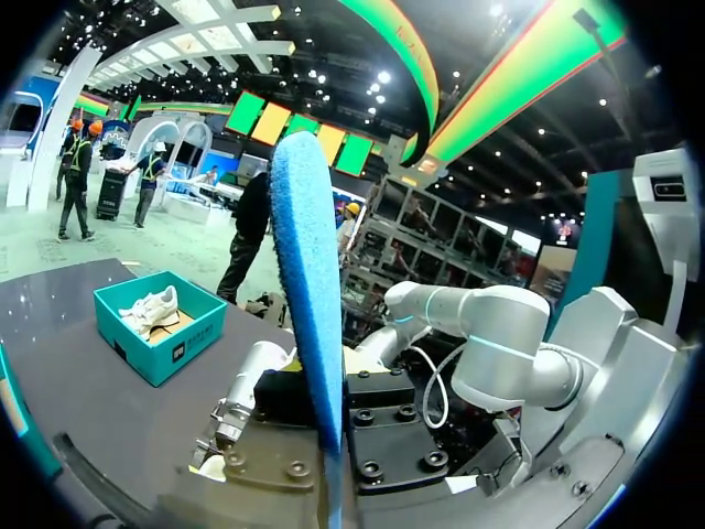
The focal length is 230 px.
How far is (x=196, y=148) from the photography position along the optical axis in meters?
4.199

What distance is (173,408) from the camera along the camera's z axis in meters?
0.362

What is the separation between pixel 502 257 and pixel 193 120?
6634 millimetres

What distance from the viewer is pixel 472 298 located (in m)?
0.335

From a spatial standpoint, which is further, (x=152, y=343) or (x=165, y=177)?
(x=165, y=177)

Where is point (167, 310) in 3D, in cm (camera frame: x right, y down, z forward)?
(-57.3, 15.0, 58.7)

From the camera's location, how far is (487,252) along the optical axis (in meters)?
2.135

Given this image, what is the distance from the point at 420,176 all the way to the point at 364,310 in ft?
15.391

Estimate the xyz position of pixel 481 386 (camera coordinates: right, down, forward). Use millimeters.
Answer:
(190, 169, 249)

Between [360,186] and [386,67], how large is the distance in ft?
11.104

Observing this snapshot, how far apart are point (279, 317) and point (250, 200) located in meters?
0.943

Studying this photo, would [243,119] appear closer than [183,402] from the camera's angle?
No

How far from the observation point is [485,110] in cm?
279.8

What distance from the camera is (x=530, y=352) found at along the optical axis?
224 millimetres

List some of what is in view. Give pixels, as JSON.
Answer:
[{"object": "insole", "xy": [308, 309]}]

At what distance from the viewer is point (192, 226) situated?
4108 millimetres

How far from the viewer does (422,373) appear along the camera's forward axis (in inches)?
95.24

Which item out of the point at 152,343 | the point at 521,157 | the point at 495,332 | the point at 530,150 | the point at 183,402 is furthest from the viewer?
the point at 521,157
